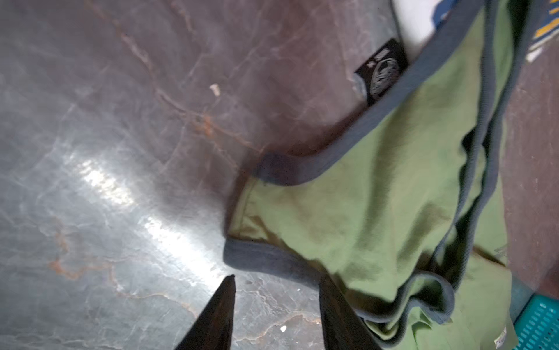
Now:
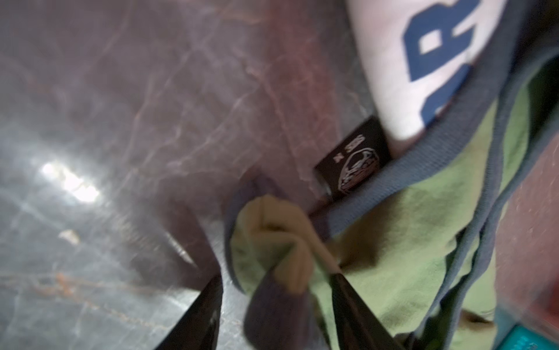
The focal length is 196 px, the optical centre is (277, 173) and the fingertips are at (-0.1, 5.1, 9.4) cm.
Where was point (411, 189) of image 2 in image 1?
[425, 83]
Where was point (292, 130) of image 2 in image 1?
[343, 39]
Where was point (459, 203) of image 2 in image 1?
[462, 91]
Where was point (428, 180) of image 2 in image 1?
[437, 72]
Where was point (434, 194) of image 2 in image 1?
[442, 84]
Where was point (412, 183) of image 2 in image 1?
[425, 78]
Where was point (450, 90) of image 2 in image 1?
[450, 1]
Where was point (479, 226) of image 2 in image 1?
[482, 135]
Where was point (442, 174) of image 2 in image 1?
[447, 64]
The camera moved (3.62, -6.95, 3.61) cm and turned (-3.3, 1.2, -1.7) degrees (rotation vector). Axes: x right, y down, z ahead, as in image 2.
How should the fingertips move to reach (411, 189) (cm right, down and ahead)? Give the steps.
In image 1: (425, 83)
Lens distortion: small, but non-square pixels can throw off triangulation
Depth ≈ 9.8 cm
Right of the camera = (x − centre x) × depth / focal length = (411 − 277) × 9.8 / 196 = 6.7 cm
Down from the camera = (y − centre y) × depth / focal length = (189 − 173) × 9.8 / 196 = 0.8 cm
From the fingertips = (right, down, depth) − fingertips = (6.7, 0.8, 9.8) − (-0.1, 5.1, 9.4) = (6.8, -4.3, 0.4) cm
Between the fingers? no
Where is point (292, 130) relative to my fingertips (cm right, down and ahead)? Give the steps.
In image 1: (343, 39)
Lens distortion: small, but non-square pixels can throw off triangulation
Depth ≈ 8.6 cm
Right of the camera = (x − centre x) × depth / focal length = (292 − 277) × 8.6 / 196 = 0.7 cm
Down from the camera = (y − centre y) × depth / focal length = (130 − 173) × 8.6 / 196 = -1.9 cm
From the fingertips = (right, down, depth) − fingertips = (0.7, -1.9, 8.6) − (-0.1, 5.1, 9.4) = (0.8, -7.0, -0.8) cm
Between the fingers? no
